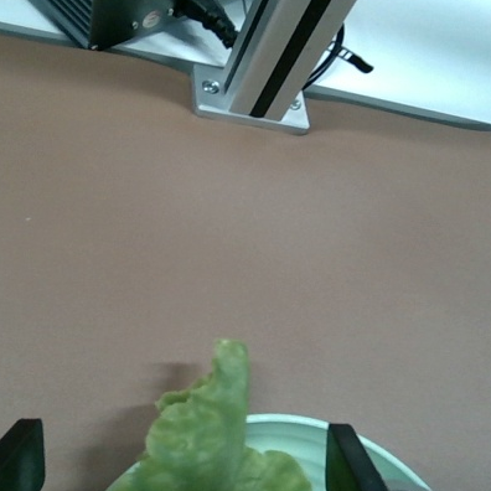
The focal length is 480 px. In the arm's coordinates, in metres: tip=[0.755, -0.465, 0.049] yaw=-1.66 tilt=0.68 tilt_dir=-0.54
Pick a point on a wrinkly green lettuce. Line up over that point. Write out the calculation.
Wrinkly green lettuce: at (199, 481)
Spot straight below the gripper: (182, 447)
Gap right in the picture ≈ 0.007 m
Gap up in the picture ≈ -0.010 m
Picture right, in the arm's axes = (cos(yaw), sin(yaw)) = (cos(-1.66), sin(-1.66)) = (-0.089, -0.996)
Picture up, in the arm's axes = (-sin(yaw), cos(yaw)) = (0.996, -0.089)
Move = gap right · picture right + gap up · picture up = 0.007 · (-0.089, -0.996) + (-0.010) · (0.996, -0.089) = (-0.011, -0.006) m
Goal = tip + move = (0.755, -0.465) + (-0.011, -0.006) = (0.744, -0.471) m
Length of the move = √((-0.011)² + (-0.006)²) = 0.013 m
Lined up before moving (within 0.02 m)? 0.013 < 0.02, so yes
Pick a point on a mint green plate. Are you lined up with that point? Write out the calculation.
Mint green plate: at (293, 423)
Spot straight below the gripper: (182, 447)
Gap right in the picture ≈ 0.052 m
Gap up in the picture ≈ 0.014 m
Picture right, in the arm's axes = (cos(yaw), sin(yaw)) = (cos(-1.66), sin(-1.66)) = (-0.089, -0.996)
Picture up, in the arm's axes = (-sin(yaw), cos(yaw)) = (0.996, -0.089)
Move = gap right · picture right + gap up · picture up = 0.052 · (-0.089, -0.996) + 0.014 · (0.996, -0.089) = (0.009, -0.053) m
Goal = tip + move = (0.755, -0.465) + (0.009, -0.053) = (0.764, -0.518) m
Length of the move = √(0.009² + (-0.053)²) = 0.054 m
Lined up (within 0.02 m)? 0.054 ≥ 0.02, so no
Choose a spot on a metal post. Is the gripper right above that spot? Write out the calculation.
Metal post: at (267, 48)
Spot straight below the gripper: (182, 447)
Gap right in the picture ≈ 0.039 m
Gap up in the picture ≈ 0.204 m
Picture right, in the arm's axes = (cos(yaw), sin(yaw)) = (cos(-1.66), sin(-1.66)) = (-0.089, -0.996)
Picture up, in the arm's axes = (-sin(yaw), cos(yaw)) = (0.996, -0.089)
Move = gap right · picture right + gap up · picture up = 0.039 · (-0.089, -0.996) + 0.204 · (0.996, -0.089) = (0.200, -0.057) m
Goal = tip + move = (0.755, -0.465) + (0.200, -0.057) = (0.955, -0.522) m
Length of the move = √(0.200² + (-0.057)²) = 0.208 m
Lined up (within 0.02 m)? 0.208 ≥ 0.02, so no
